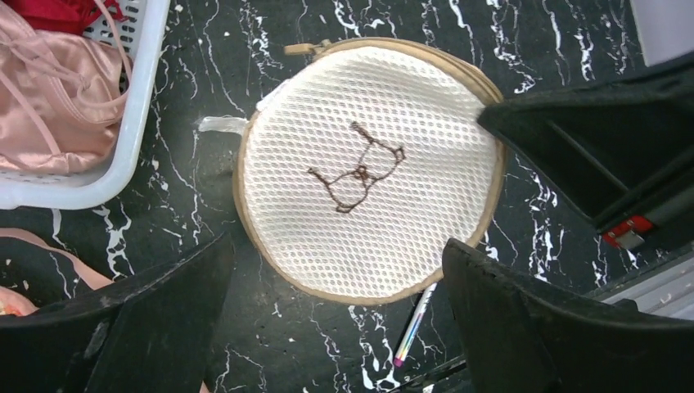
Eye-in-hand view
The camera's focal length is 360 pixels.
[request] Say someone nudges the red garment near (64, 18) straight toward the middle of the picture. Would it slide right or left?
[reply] right
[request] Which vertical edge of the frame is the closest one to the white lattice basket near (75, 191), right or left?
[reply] left
